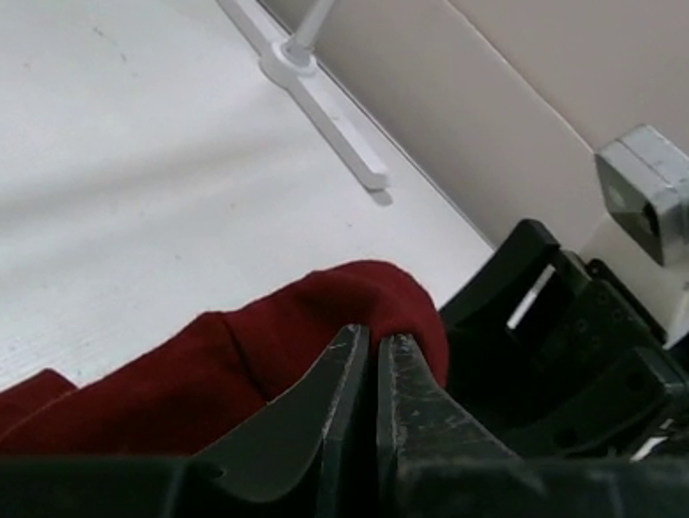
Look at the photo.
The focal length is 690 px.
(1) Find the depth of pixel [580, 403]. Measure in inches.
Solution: 9.9 inches
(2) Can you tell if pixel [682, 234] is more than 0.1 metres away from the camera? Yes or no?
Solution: Yes
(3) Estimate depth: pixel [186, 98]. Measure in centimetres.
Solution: 64.9 centimetres
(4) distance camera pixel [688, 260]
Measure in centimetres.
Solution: 24.7 centimetres
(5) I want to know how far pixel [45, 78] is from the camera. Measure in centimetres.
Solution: 56.2 centimetres
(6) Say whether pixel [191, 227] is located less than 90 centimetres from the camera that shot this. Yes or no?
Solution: Yes
